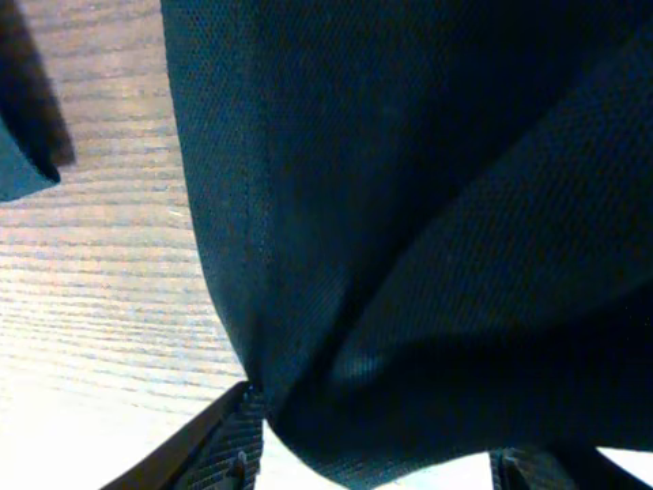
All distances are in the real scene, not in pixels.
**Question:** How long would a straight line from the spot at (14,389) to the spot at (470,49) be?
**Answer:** 19.6 centimetres.

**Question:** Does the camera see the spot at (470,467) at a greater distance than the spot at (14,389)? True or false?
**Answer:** False.

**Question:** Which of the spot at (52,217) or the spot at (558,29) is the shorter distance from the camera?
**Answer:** The spot at (558,29).

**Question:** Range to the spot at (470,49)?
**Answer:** 6.7 centimetres.

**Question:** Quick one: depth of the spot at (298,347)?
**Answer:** 10.0 centimetres.

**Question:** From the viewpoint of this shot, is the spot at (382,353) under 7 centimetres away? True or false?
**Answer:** False.

